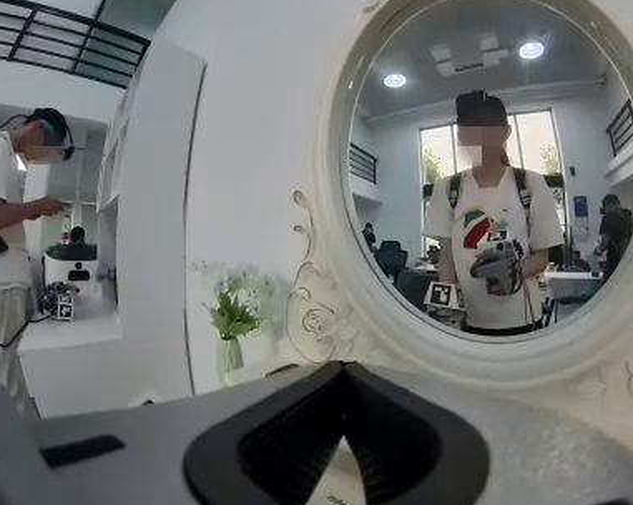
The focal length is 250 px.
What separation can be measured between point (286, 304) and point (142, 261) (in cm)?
68.4

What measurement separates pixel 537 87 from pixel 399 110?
0.218 meters

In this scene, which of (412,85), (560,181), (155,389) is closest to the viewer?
(560,181)

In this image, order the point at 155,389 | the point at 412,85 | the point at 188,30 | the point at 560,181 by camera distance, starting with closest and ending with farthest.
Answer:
the point at 560,181 → the point at 412,85 → the point at 155,389 → the point at 188,30

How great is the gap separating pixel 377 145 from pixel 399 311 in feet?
0.879

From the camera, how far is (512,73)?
25.3 centimetres

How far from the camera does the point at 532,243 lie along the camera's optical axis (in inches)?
10.08

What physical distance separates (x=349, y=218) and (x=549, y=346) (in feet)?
1.060

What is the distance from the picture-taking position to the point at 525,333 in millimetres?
249

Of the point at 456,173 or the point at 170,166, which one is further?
the point at 170,166

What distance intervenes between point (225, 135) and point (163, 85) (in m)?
0.467

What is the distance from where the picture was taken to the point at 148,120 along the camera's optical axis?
798 millimetres

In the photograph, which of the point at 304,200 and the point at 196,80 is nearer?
the point at 304,200

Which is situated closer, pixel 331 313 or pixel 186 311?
pixel 331 313

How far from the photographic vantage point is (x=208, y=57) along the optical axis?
89.8 centimetres

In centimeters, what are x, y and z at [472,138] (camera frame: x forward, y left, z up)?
(30.3, -22.5, 16.6)

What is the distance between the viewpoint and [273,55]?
55.4 centimetres

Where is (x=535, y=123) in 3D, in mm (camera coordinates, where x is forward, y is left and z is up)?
(243, -297, 177)

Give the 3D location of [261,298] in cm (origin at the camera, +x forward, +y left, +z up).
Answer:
(46.0, 10.2, -8.4)

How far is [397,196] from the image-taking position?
372 millimetres

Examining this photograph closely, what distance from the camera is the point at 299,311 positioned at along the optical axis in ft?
1.450

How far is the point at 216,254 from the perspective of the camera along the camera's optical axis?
0.718 meters

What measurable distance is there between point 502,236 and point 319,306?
0.971 feet
